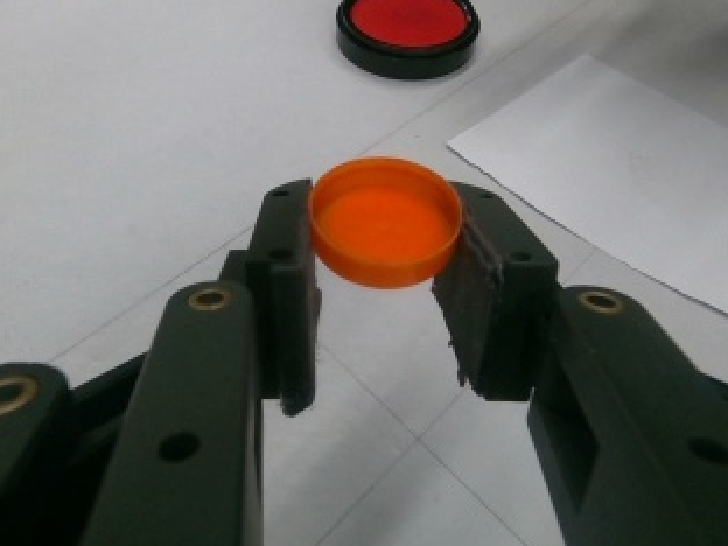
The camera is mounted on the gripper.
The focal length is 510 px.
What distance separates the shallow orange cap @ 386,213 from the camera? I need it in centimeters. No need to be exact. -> 9 cm
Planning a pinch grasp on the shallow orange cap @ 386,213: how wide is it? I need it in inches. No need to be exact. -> 1 in
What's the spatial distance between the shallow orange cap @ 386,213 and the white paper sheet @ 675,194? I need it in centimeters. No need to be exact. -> 17 cm
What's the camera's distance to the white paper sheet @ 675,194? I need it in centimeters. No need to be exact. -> 20 cm
